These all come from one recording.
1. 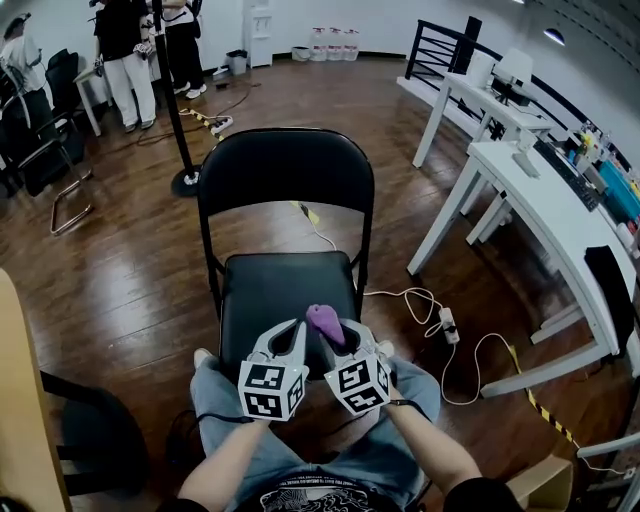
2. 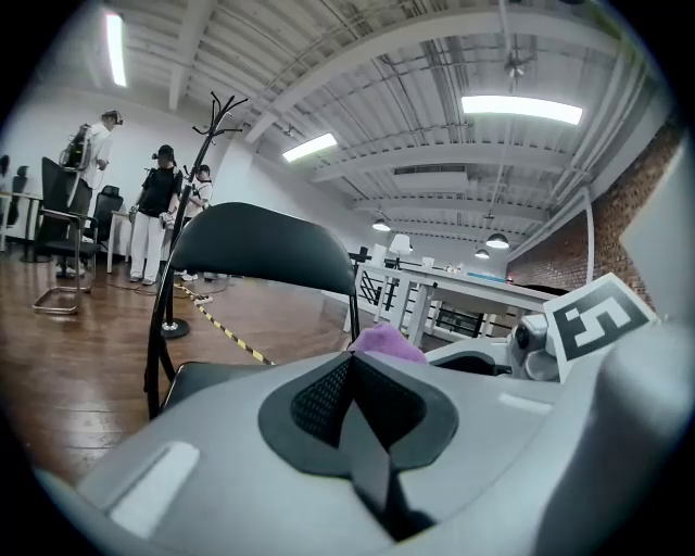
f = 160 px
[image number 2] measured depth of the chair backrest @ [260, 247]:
0.346 metres
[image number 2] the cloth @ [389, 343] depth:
0.117 metres
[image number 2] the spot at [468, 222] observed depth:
4.283 metres
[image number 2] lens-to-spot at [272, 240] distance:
0.365 metres
